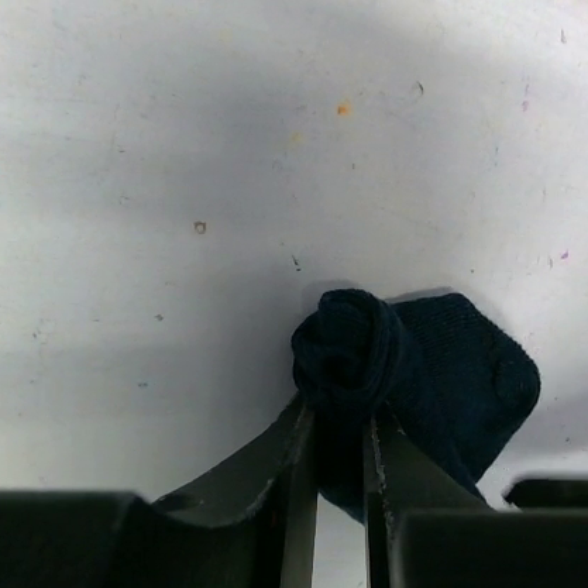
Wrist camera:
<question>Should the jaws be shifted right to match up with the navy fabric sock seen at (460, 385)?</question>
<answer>Yep</answer>
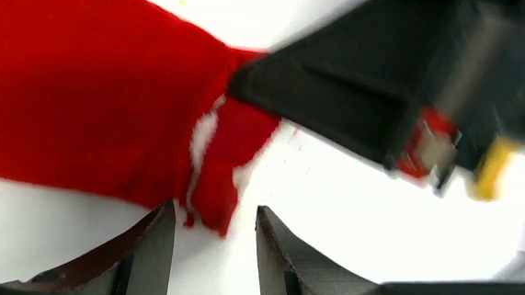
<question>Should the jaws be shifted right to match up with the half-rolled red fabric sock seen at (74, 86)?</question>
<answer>Nope</answer>
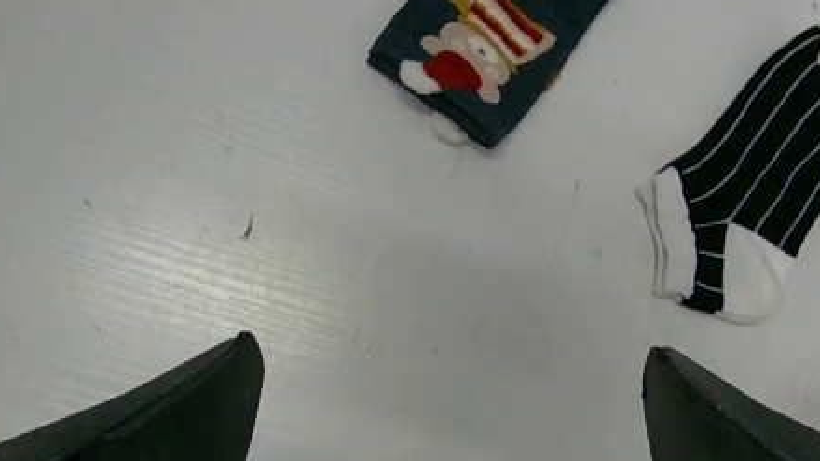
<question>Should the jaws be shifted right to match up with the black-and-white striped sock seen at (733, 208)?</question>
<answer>Yep</answer>
